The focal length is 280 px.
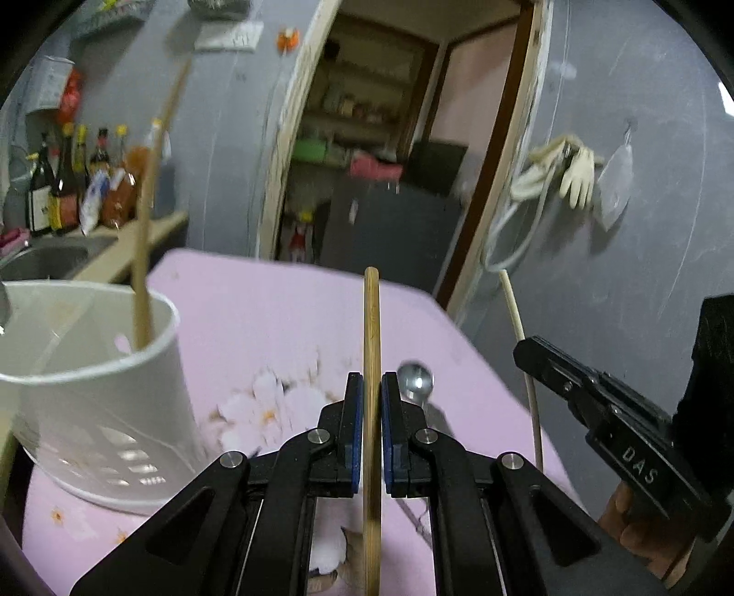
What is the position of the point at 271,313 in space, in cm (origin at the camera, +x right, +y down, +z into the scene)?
(-11.7, 0.5, 32.6)

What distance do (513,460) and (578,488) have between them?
89.6 centimetres

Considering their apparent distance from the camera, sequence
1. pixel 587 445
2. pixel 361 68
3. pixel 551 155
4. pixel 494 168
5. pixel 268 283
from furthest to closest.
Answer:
1. pixel 361 68
2. pixel 494 168
3. pixel 551 155
4. pixel 587 445
5. pixel 268 283

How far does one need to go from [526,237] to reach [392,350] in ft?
2.433

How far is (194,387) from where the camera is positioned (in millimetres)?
204

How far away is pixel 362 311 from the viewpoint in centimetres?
38.9

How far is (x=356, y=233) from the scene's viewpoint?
116.9cm

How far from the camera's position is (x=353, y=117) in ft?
5.390

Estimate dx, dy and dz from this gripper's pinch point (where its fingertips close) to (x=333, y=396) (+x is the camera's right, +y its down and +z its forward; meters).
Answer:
(-0.032, 0.044, 0.116)

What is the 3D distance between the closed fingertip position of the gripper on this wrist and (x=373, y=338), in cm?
2.2

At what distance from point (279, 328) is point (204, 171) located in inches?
22.03

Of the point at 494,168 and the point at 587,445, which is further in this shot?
the point at 494,168

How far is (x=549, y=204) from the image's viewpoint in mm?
759

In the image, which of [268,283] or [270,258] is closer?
[268,283]

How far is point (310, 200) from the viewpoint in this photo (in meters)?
1.886

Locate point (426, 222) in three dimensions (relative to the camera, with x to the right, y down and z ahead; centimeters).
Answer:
(26.6, -40.1, 123.5)

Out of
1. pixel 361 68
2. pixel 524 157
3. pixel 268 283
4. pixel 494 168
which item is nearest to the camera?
pixel 268 283

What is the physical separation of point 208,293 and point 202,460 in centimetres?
24.3

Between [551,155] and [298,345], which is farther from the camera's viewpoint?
[551,155]

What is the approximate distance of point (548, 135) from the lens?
717 mm

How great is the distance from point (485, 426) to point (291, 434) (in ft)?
0.620

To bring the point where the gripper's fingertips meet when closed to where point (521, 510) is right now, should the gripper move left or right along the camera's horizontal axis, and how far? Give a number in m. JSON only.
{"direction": "right", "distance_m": 0.034}

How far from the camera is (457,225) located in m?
1.286

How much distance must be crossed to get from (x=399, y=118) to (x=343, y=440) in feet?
7.241

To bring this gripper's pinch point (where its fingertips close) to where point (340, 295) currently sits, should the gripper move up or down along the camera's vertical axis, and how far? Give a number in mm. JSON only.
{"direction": "up", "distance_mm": 56}

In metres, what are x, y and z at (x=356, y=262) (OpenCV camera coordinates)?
(-0.053, -0.210, 1.242)

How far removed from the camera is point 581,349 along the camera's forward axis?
638 millimetres
